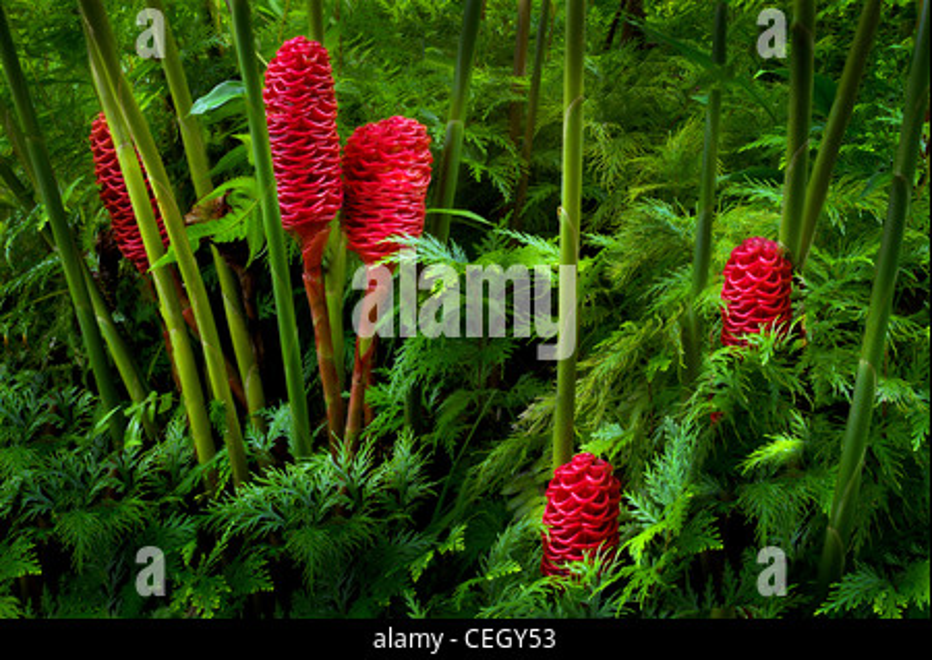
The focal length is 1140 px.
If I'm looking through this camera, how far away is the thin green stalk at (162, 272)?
108.4 cm

